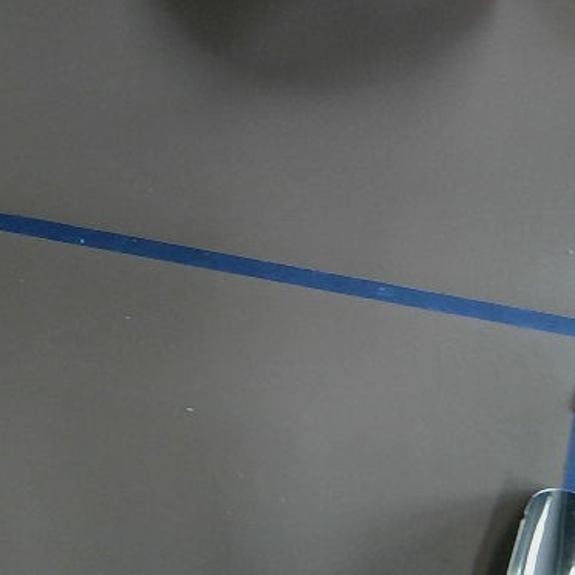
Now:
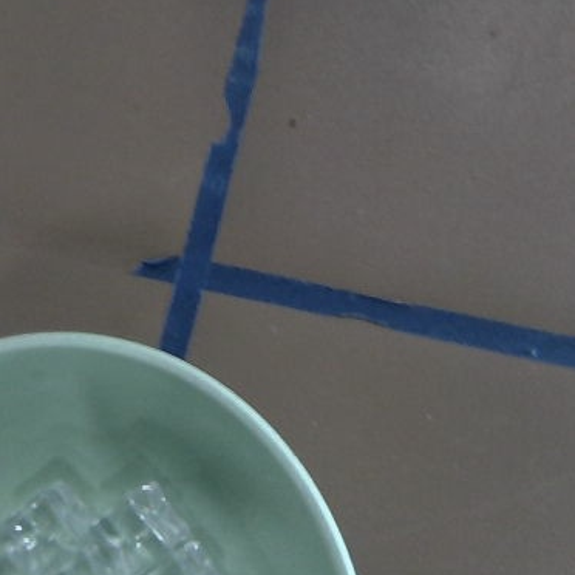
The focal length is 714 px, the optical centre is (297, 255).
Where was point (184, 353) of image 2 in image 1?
out of view
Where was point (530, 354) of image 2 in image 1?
[80, 242]
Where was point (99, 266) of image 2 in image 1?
out of view
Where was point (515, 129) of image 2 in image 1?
[74, 104]
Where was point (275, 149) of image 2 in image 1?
out of view
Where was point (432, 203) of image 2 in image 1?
[22, 151]
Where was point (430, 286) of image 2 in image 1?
[21, 203]
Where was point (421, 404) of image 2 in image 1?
[16, 273]
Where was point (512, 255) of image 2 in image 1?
[71, 183]
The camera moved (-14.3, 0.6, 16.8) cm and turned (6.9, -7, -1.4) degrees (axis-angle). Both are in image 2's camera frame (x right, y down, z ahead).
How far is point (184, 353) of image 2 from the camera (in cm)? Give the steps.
Match in image 1: out of view, so can't triangulate
Depth ≈ 23.5 cm
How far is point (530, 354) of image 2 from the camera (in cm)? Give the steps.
Match in image 1: (80, 242)
Lens distortion: small
Corrected for the turn = (80, 242) rotated by (-6.9, 7, 1.4) degrees = (171, 323)
Parallax in x = 171 − 530 = -359 px
Pixels from centre = 171 − 297 = -126 px
Depth = (focal length × move right − pixels from centre × move ahead) ÷ parallax = (714 × (-14.3) − (-126) × 16.8) ÷ (-359) = (-10210.2 − (-2116.8)) ÷ (-359) = -8093.4 ÷ (-359) = 22.5 cm
